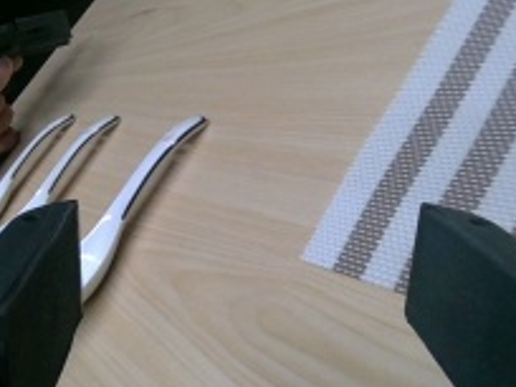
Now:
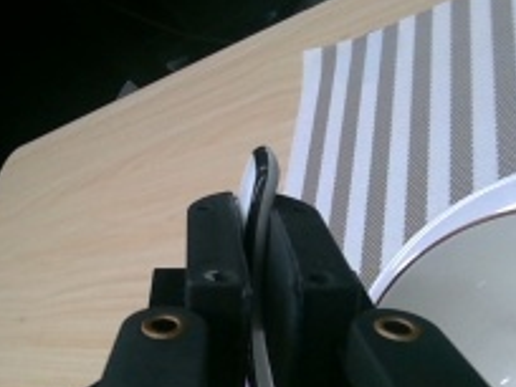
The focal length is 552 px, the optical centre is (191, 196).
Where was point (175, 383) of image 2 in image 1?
on the gripper
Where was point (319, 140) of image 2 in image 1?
out of view
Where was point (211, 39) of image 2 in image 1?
out of view
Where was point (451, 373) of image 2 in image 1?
on the gripper
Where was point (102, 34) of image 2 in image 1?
out of view
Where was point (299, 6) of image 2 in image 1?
out of view
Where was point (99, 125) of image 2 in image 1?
out of view
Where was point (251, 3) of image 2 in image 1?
out of view
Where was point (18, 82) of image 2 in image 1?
out of view
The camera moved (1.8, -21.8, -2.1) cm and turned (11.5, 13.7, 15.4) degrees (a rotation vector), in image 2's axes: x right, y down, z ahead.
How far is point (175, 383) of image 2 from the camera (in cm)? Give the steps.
Match in image 1: it moves with the camera, so can't triangulate
Estimated depth ≈ 6.0 cm
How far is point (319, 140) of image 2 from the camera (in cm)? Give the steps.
Match in image 1: out of view, so can't triangulate
Estimated depth ≈ 35.8 cm
